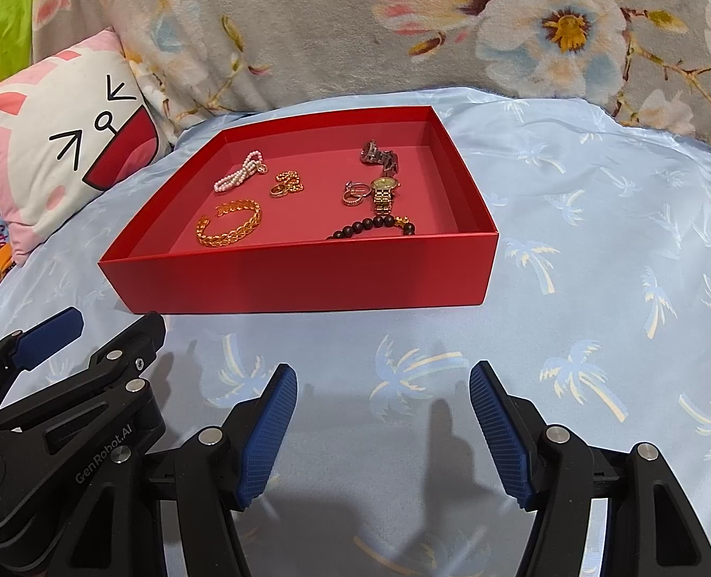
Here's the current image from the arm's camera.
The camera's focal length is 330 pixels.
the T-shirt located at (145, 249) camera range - T-shirt not visible
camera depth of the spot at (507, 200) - 25.2 centimeters
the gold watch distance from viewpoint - 25.0 centimeters
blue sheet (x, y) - (622, 275)
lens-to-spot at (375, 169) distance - 30.9 centimeters
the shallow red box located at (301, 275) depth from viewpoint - 16.7 centimeters
